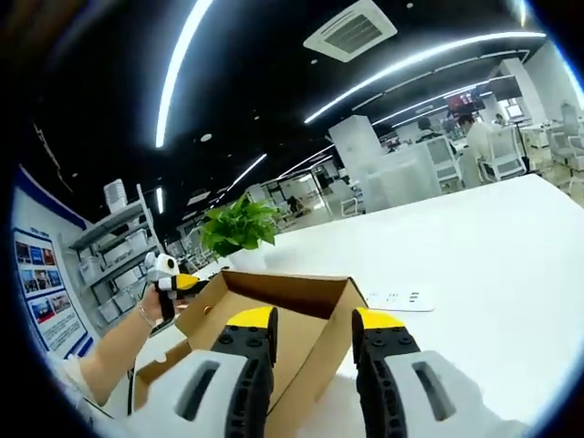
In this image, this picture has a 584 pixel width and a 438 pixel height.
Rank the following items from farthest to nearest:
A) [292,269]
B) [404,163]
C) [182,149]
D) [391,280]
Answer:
[182,149], [404,163], [292,269], [391,280]

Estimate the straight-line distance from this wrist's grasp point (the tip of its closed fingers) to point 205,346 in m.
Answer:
0.227

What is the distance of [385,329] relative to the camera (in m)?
0.077

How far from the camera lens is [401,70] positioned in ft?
8.860

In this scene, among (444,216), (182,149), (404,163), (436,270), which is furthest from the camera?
(182,149)

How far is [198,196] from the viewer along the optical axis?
4.699 meters

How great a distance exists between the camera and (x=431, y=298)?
249 mm

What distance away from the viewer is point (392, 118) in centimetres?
469.4

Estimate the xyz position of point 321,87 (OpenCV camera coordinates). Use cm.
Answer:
(23.4, -234.6, 272.1)

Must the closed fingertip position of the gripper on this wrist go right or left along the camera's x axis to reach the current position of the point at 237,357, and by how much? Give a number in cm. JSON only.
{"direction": "left", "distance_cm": 3.8}

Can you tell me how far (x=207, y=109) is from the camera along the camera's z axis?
2.104m

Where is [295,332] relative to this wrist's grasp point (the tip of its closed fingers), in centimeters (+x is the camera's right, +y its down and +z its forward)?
(-2.5, 6.2, 5.3)

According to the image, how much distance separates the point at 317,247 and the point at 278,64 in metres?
2.411

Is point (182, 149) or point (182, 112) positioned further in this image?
point (182, 149)

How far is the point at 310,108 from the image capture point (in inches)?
132.47

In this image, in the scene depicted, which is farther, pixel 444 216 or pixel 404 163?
pixel 404 163

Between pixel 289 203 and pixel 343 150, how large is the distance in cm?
203.2

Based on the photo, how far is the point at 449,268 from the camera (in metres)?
0.285

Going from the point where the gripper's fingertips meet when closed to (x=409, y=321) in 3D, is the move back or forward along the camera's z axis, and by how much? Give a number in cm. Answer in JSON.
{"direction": "forward", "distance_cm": 10.5}

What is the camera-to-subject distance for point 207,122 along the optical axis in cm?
241.8

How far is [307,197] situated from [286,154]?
1.333m

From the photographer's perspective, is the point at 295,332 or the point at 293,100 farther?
the point at 293,100

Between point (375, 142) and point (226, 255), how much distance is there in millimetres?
5231

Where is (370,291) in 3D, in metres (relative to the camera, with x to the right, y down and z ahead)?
(0.125, 0.139, 0.358)

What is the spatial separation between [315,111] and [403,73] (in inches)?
87.93

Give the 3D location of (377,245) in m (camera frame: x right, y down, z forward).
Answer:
(0.211, 0.068, 0.558)

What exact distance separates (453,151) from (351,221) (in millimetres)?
1757
